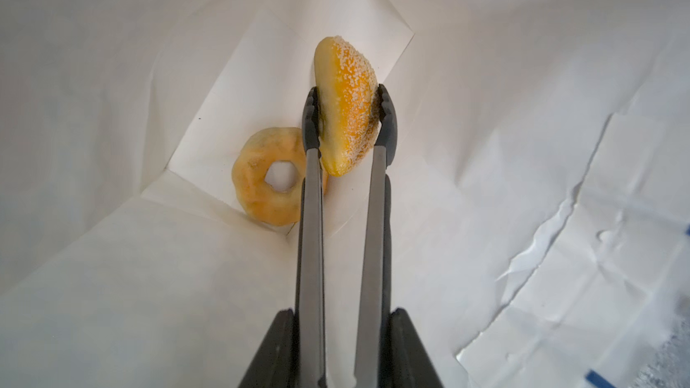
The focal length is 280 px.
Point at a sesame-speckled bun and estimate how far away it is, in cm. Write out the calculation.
Location: (342, 68)
Opposite edges: (343, 39), (352, 168)
Size in pixels = √((352 − 343)² + (168 − 39)²) = 129 px
Real size ≈ 6.9 cm
Distance = focal length × real size ÷ size in pixels = 280 × 6.9 ÷ 129 = 15.0 cm
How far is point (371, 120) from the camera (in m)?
0.15
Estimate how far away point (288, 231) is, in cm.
28.8
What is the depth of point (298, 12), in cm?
26.1
